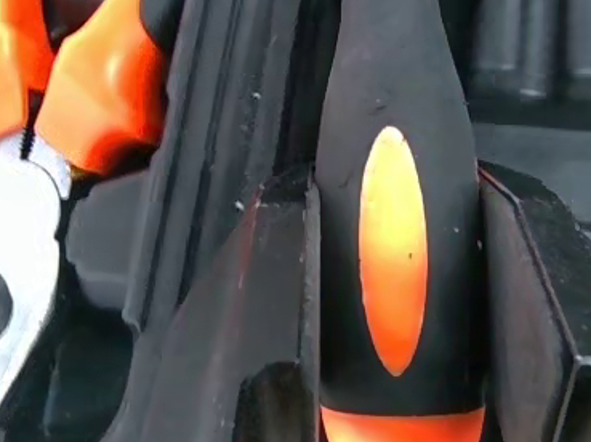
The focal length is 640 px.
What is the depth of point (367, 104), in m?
0.08
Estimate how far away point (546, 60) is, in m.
0.11
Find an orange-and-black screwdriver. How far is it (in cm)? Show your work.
Location: (398, 231)
Edges: (321, 128), (470, 124)
Span in pixels = √((470 − 321)² + (128 − 124)²) = 149 px
Physical span ≈ 1.9 cm
Distance from the camera = focal length × physical span ÷ span in pixels = 640 × 1.9 ÷ 149 = 8.2 cm
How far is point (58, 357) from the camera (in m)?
0.11
